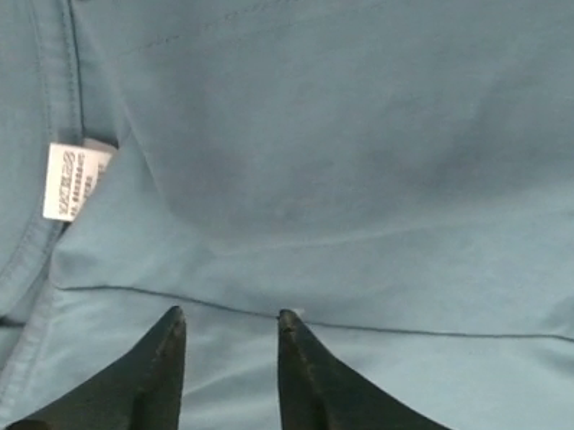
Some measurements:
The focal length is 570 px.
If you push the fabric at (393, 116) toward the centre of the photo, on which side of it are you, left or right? right
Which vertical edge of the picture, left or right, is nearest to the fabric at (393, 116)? right
